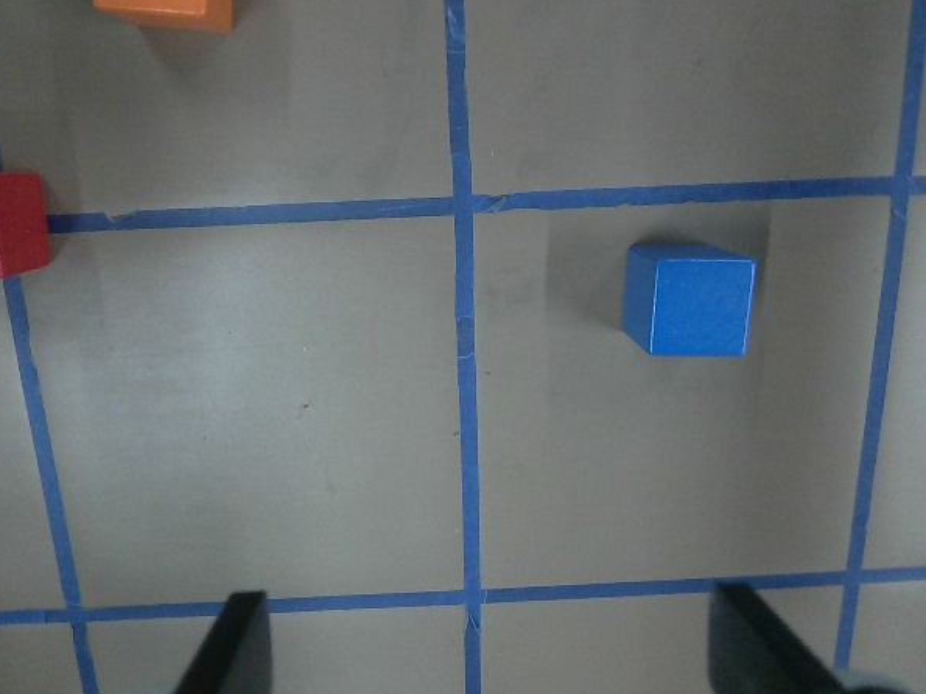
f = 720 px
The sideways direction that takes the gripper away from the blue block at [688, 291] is left.
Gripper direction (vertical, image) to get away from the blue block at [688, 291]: down.
